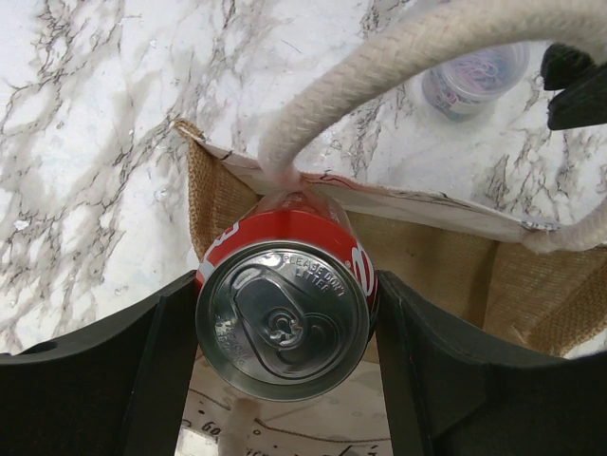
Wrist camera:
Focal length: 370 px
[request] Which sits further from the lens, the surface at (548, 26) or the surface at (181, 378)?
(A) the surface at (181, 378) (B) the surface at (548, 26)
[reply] (A) the surface at (181, 378)
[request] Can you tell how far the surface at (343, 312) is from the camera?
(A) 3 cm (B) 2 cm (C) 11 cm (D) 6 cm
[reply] (C) 11 cm
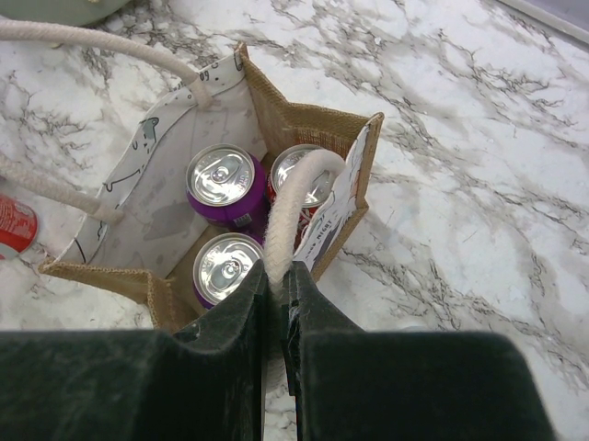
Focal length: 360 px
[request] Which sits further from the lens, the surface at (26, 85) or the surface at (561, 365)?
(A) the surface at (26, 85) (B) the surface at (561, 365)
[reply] (A) the surface at (26, 85)
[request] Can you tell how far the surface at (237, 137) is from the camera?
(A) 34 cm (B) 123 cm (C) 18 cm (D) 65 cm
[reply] (A) 34 cm
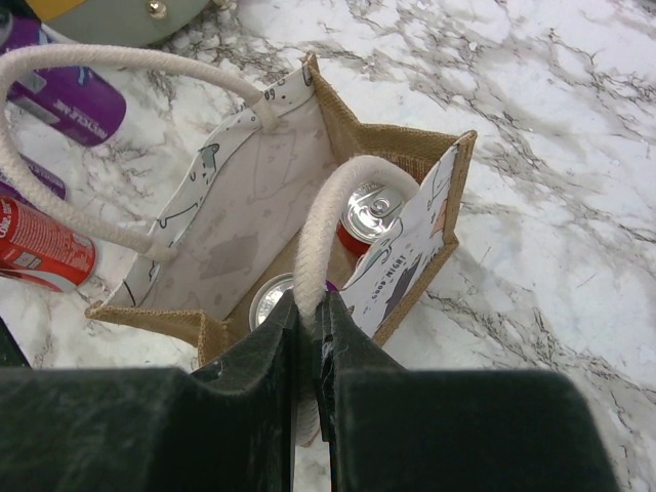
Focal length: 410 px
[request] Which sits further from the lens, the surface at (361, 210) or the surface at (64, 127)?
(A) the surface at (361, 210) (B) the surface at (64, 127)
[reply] (B) the surface at (64, 127)
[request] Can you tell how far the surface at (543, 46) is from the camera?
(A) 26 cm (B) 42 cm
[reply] (B) 42 cm
